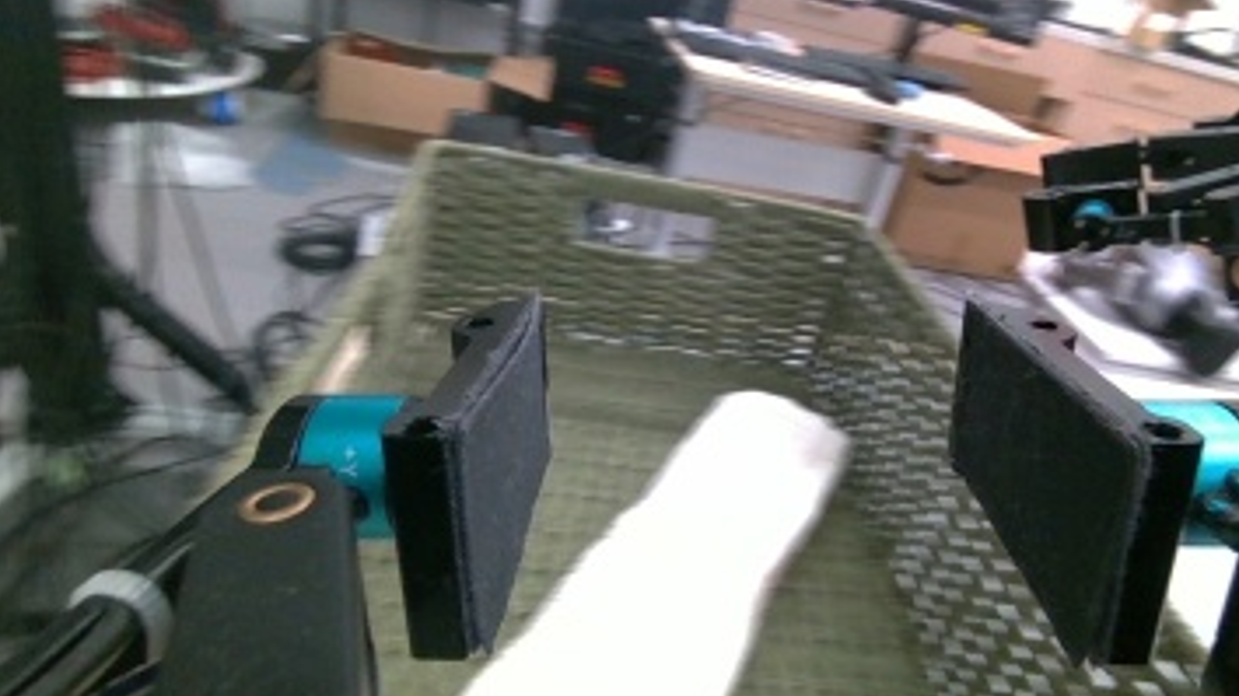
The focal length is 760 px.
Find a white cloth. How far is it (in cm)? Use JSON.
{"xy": [624, 659], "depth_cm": 27.0}
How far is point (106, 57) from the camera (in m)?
2.191
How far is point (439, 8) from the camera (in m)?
2.865
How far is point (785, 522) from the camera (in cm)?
36.3
